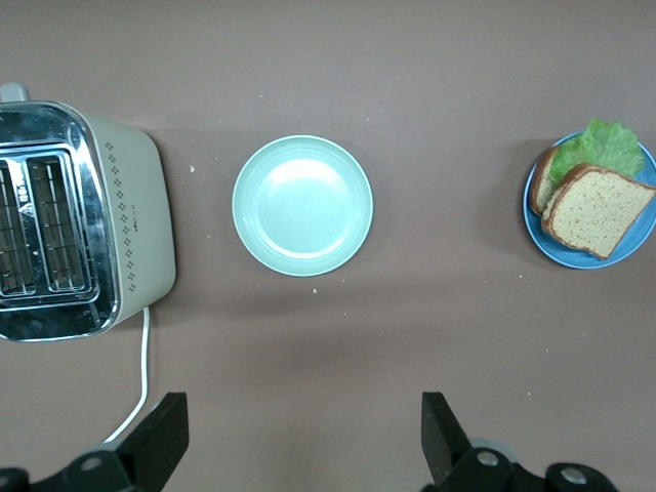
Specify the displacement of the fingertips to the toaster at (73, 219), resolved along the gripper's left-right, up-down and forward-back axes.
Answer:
25.7 cm left, 7.2 cm up and 25.0 cm forward to get there.
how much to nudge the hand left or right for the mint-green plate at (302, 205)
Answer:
3.2 cm left to line up with the mint-green plate at (302, 205).
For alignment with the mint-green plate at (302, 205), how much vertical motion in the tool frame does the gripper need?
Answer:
Target offset 9.1 cm up.
